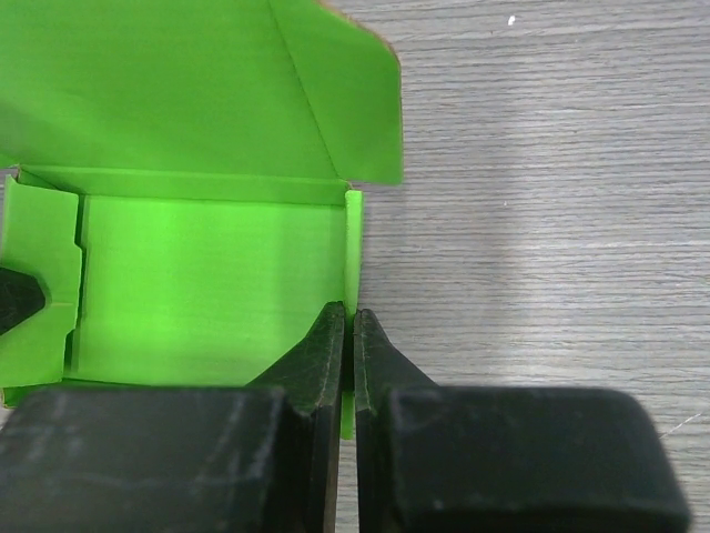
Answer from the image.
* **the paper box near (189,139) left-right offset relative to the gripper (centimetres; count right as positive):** -4.7
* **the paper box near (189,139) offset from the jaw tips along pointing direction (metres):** 0.029
